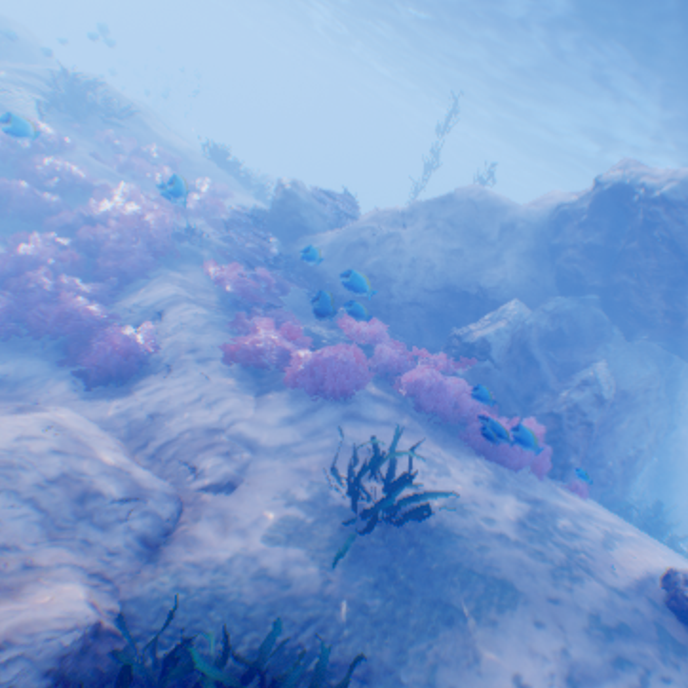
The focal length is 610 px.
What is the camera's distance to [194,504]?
7.68 meters

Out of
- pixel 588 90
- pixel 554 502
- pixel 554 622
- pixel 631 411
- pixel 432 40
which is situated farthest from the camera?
pixel 432 40

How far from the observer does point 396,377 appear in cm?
1105

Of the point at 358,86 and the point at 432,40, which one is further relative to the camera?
the point at 358,86

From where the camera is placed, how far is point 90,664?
17.5 feet

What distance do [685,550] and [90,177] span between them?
18246 mm

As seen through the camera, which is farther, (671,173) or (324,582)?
(671,173)

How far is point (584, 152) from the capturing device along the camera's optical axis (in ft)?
119

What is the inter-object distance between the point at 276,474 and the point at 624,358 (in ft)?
31.3

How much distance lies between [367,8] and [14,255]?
89.1 ft

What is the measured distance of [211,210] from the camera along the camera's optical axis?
18914 millimetres

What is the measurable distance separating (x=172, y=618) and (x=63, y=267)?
9.99m

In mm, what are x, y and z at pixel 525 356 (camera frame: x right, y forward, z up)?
(4087, 13167, -268)

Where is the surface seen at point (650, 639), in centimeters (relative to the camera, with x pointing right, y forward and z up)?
(364, 686, -348)

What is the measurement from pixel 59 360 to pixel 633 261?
470 inches

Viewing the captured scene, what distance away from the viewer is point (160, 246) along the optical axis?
48.9 ft

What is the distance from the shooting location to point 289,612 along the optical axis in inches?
249

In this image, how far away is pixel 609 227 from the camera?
1407 centimetres

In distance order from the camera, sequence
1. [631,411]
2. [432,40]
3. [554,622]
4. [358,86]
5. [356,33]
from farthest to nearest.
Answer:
1. [358,86]
2. [356,33]
3. [432,40]
4. [631,411]
5. [554,622]

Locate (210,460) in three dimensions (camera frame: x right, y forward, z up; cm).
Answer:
(-172, 837, -154)

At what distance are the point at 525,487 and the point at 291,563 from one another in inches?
179

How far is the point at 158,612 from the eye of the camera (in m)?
6.10

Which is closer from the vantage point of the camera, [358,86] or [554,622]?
[554,622]
